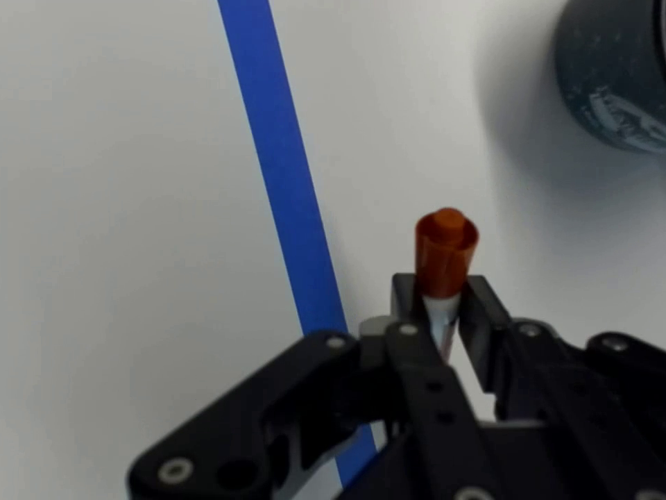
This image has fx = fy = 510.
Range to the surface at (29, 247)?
Around 26.1 cm.

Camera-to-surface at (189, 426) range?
Its depth is about 9.3 cm.

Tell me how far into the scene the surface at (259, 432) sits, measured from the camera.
About 9.1 cm.

